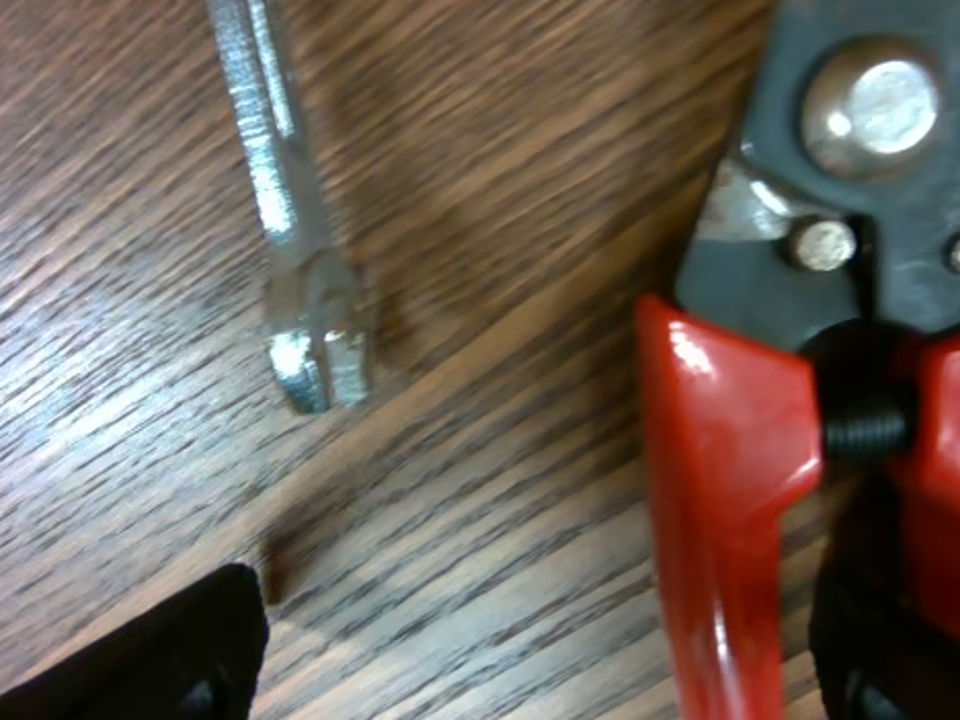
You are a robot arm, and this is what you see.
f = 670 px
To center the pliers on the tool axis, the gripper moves 0.041 m right and 0.039 m up.
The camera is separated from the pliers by 0.080 m.
